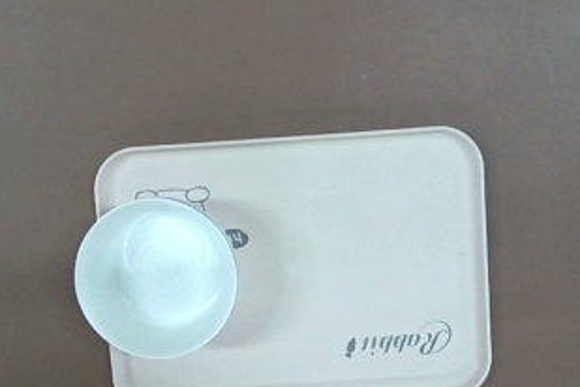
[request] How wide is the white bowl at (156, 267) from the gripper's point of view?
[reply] approx. 12 cm
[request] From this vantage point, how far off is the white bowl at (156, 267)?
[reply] approx. 57 cm
